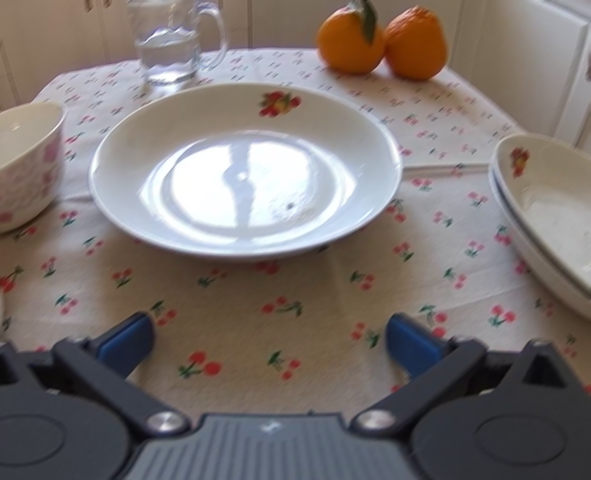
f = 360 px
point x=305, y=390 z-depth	136 millimeters
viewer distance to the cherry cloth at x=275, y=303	165 millimeters
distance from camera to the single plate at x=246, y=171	233 millimeters
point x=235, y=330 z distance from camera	154 millimeters
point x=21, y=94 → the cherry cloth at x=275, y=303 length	1280 millimeters
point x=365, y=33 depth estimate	331 millimeters
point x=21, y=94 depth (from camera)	884 millimeters
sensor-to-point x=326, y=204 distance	214 millimeters
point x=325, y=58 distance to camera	374 millimeters
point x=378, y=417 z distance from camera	63 millimeters
